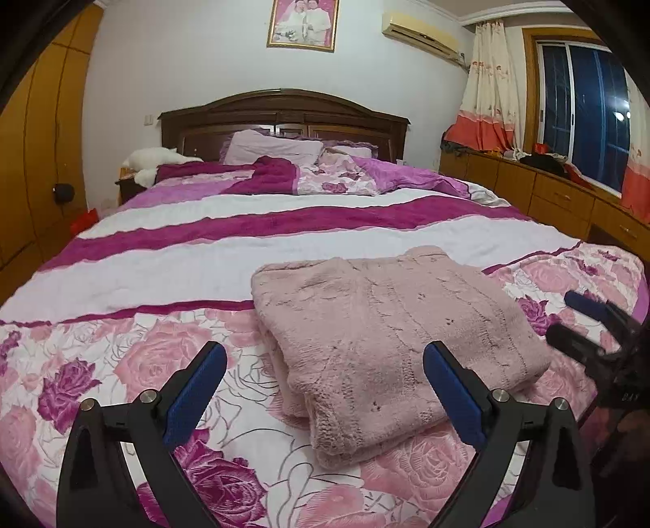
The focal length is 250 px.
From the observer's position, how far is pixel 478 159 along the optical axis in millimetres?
1679

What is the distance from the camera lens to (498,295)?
0.640 ft

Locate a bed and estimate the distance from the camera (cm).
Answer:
(163, 264), 33.1 cm

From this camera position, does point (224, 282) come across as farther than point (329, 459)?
Yes

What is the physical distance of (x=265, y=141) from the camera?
1.575 metres

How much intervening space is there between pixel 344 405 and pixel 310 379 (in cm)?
2.2

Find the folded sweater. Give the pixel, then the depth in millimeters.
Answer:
[390, 333], 166 millimeters

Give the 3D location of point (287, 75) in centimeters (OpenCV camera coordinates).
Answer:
(-29.2, -155.2, 149.9)

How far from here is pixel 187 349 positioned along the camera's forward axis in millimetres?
190

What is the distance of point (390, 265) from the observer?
0.274 metres

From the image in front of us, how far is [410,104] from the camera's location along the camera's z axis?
5.929 feet

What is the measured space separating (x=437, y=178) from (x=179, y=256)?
823 mm

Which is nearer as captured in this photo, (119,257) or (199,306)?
(199,306)

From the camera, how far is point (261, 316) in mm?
181

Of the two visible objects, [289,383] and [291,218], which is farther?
[291,218]

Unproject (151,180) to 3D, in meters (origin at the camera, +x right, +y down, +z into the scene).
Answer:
(-1.158, -0.612, 1.291)

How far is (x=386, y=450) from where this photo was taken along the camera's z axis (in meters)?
0.124

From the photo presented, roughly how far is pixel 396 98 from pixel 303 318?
233.3 cm

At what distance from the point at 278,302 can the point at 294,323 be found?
0.110ft
